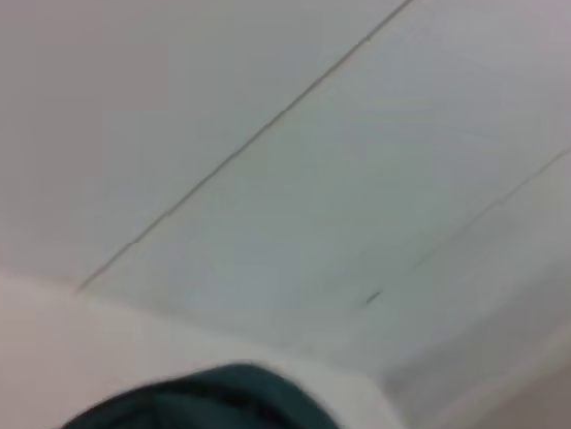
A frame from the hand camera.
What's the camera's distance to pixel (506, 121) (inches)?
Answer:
24.4
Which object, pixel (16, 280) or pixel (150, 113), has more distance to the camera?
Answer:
pixel (16, 280)
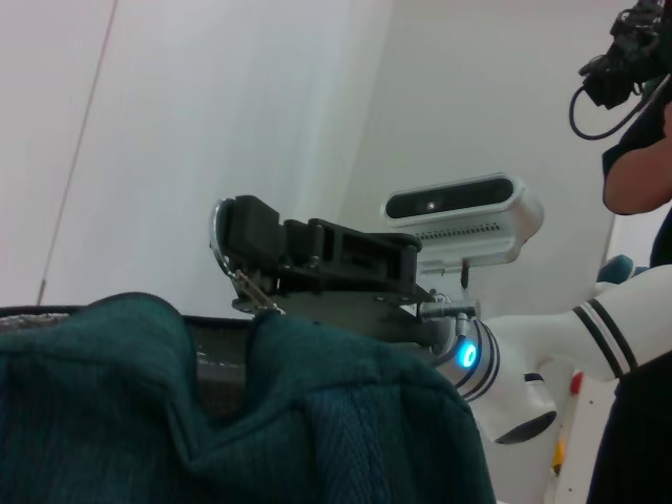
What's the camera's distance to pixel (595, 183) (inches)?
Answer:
57.1
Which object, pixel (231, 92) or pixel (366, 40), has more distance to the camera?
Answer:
pixel (366, 40)
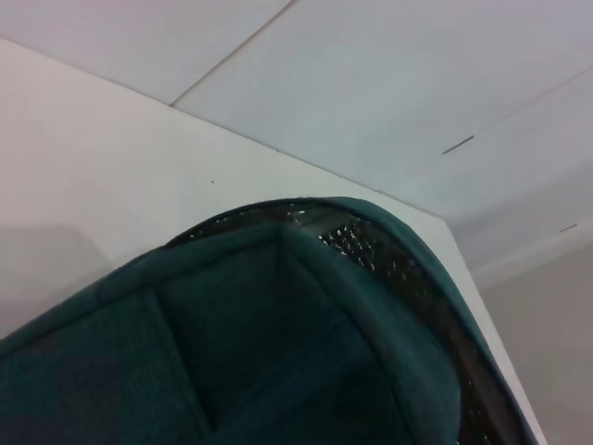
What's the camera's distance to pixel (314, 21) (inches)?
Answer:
17.0
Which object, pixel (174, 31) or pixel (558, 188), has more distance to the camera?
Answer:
pixel (558, 188)
